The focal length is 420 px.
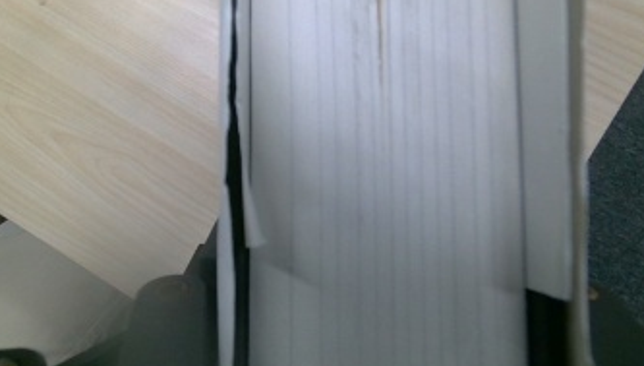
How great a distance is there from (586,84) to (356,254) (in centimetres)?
30.0

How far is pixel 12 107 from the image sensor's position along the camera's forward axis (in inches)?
11.99

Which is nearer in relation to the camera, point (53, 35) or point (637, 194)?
point (53, 35)

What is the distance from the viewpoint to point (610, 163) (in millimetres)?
977

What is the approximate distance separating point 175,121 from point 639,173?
1.068 meters

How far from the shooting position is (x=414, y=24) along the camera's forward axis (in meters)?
0.068

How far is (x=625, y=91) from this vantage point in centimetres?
29.5

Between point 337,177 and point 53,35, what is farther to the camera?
point 53,35

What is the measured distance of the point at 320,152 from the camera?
6.7 centimetres

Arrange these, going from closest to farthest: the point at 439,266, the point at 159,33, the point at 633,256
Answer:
the point at 439,266, the point at 159,33, the point at 633,256

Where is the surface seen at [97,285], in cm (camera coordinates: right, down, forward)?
(-20.9, 9.6, 38.1)

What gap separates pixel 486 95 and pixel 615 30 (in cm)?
30.4

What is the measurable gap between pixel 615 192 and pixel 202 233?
1.016 meters

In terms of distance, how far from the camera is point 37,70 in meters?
0.305

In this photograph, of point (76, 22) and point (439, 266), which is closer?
point (439, 266)

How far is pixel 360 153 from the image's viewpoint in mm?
67

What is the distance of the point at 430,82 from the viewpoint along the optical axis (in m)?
0.068

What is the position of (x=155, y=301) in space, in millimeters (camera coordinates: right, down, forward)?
(-28, 20, 70)

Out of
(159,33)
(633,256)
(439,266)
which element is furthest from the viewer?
(633,256)

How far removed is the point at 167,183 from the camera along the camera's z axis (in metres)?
0.299

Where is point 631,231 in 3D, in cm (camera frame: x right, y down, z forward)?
(70.5, 11.1, 97.2)

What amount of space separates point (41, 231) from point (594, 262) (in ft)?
3.537

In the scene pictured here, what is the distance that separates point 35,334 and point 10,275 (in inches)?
2.41
